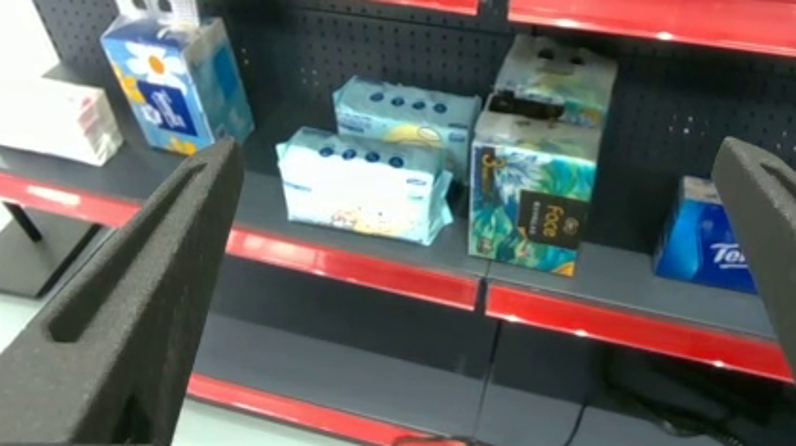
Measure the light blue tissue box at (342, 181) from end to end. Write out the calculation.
Actual size ≈ 19.9 cm
Edge pixels: (280, 171), (444, 199)
Size in pixels = √((444 − 280)² + (199 − 171)²) = 166 px
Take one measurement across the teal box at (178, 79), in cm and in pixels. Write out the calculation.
Actual size ≈ 14.7 cm
Edge pixels: (128, 95), (235, 63)
Size in pixels = √((235 − 128)² + (95 − 63)²) = 112 px
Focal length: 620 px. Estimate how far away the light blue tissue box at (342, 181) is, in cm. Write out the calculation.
Distance from the camera = focal length × actual size ÷ size in pixels = 620 × 19.9 ÷ 166 = 74.3 cm
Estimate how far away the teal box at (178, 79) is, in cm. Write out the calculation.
Distance from the camera = focal length × actual size ÷ size in pixels = 620 × 14.7 ÷ 112 = 81.4 cm
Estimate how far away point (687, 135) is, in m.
0.850
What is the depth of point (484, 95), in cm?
90.3
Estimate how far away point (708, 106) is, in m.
0.814
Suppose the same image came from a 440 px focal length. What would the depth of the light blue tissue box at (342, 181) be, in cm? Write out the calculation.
Distance from the camera = focal length × actual size ÷ size in pixels = 440 × 19.9 ÷ 166 = 52.7 cm
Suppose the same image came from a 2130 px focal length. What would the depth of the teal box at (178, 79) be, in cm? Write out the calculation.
Distance from the camera = focal length × actual size ÷ size in pixels = 2130 × 14.7 ÷ 112 = 279.6 cm
